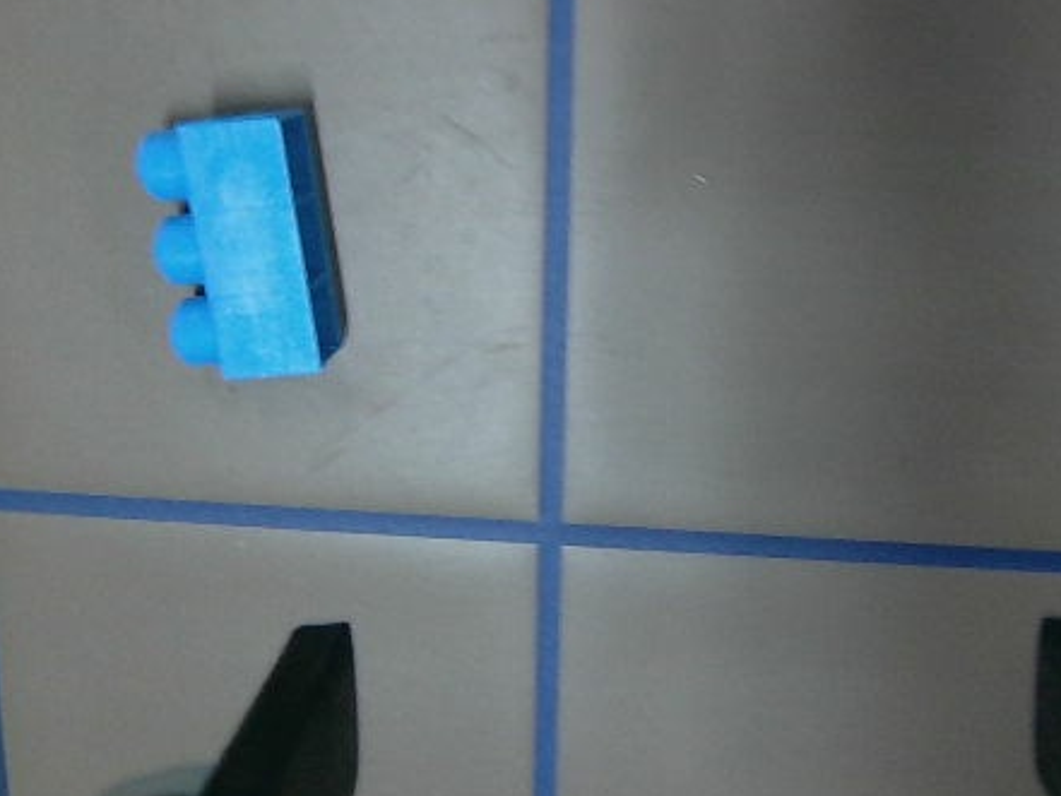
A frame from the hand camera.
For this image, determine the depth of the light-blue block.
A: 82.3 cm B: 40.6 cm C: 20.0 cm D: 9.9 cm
B
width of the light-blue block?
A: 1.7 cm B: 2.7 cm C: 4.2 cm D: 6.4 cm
D
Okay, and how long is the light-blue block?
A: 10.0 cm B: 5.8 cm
A
